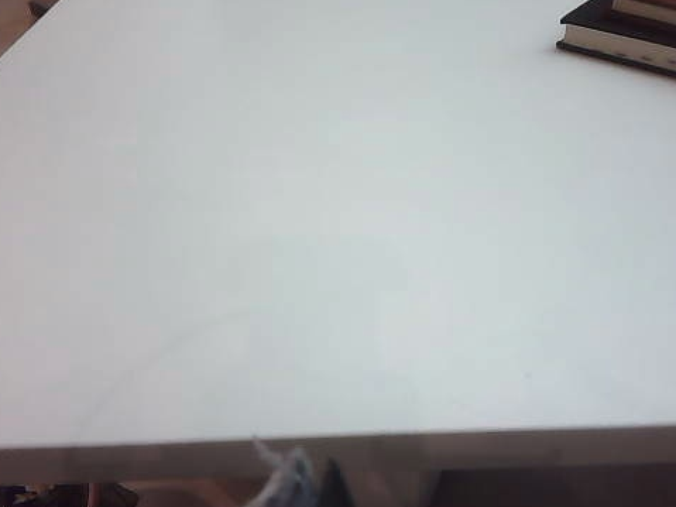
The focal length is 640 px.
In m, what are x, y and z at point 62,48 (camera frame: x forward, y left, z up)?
(0.547, 0.230, 0.172)

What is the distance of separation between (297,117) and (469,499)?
2.572 ft

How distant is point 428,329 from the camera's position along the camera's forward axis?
282mm

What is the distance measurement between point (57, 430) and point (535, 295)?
0.680 ft

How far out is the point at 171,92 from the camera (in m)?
0.476

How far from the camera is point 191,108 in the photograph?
1.491ft

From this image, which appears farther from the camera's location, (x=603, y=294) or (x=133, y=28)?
(x=133, y=28)

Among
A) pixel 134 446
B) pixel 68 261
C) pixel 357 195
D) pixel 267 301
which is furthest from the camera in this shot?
pixel 357 195

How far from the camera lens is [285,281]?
1.021 ft

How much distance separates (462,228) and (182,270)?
14.4cm

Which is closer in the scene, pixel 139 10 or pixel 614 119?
pixel 614 119

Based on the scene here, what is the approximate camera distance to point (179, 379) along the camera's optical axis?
0.886 ft

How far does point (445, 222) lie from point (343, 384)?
0.118m

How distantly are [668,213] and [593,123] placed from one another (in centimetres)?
10.1

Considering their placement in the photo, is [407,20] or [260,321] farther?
[407,20]

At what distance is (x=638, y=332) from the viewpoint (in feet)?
0.895

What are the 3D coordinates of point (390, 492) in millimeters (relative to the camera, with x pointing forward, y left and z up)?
(898, -73, -328)

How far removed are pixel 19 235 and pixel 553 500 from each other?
0.914 m

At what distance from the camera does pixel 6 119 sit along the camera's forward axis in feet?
1.490

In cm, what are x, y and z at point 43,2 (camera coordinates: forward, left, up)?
(202.6, 91.5, 78.3)

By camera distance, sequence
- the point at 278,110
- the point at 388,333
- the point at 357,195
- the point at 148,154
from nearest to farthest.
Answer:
the point at 388,333
the point at 357,195
the point at 148,154
the point at 278,110

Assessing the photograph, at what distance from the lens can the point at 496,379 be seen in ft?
0.851

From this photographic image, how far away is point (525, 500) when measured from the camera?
1005 mm
